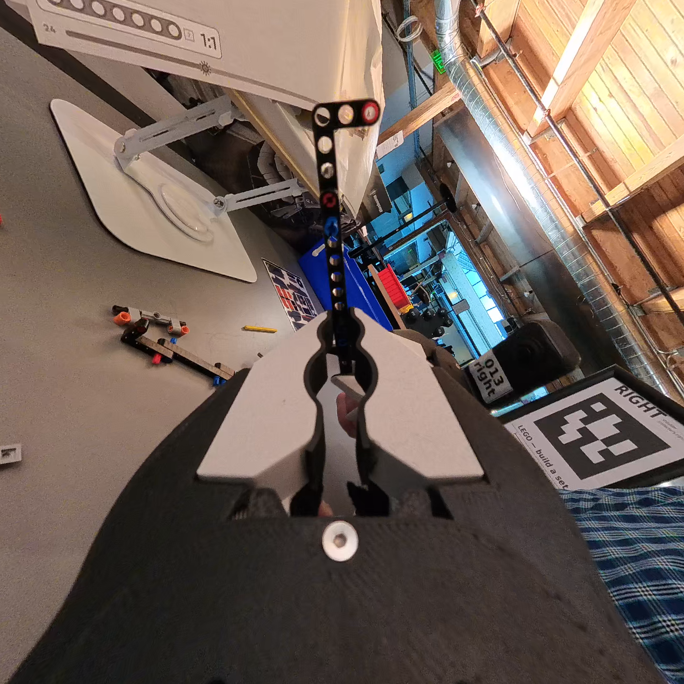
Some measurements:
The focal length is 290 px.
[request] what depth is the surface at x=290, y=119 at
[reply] Looks like 24.6cm.
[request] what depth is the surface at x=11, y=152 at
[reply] Looks like 20.7cm.
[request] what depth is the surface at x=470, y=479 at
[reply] Looks like 6.3cm.
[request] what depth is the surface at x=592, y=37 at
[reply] Looks like 239.7cm.
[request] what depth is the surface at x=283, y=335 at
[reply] Looks like 44.5cm.
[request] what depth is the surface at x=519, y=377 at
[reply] Looks like 22.5cm.
